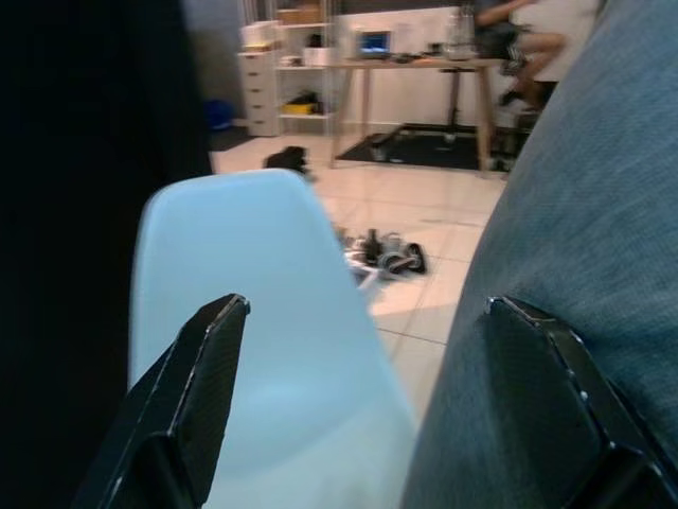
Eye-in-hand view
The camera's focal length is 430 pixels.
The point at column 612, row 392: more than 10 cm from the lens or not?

no

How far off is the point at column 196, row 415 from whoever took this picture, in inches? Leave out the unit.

2.8

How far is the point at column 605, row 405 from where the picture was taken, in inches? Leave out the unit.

2.7

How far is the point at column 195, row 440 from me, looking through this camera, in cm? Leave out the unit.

7.1

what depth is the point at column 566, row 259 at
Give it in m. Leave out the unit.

0.106

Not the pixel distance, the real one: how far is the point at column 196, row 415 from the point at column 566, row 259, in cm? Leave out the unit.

9.1

